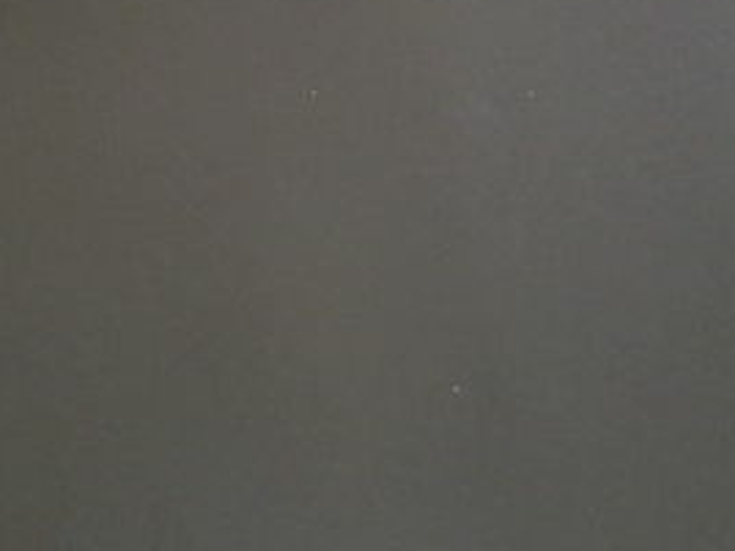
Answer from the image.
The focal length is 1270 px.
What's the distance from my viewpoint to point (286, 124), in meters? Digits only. 0.27
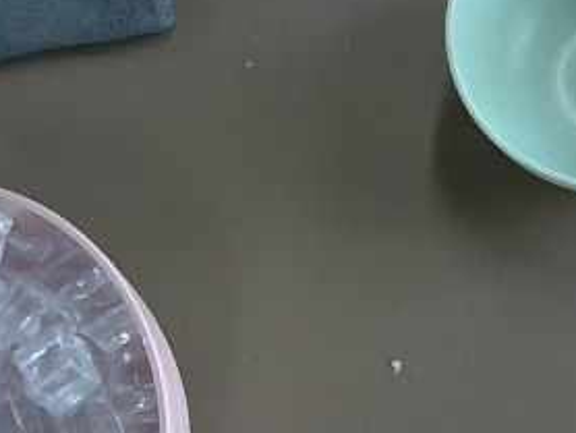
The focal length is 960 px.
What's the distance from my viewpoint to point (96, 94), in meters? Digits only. 0.47
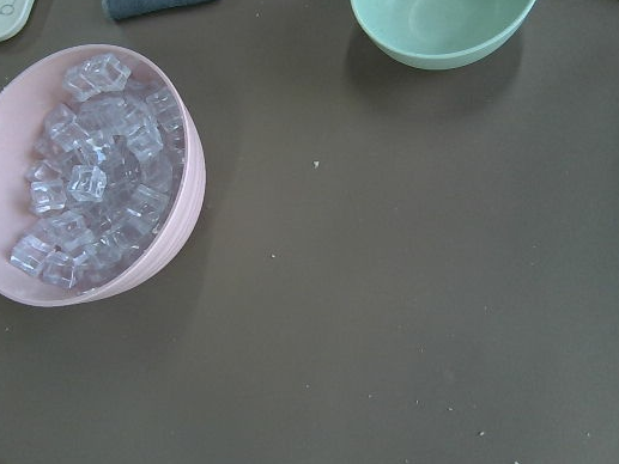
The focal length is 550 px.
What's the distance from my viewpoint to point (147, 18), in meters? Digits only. 0.53
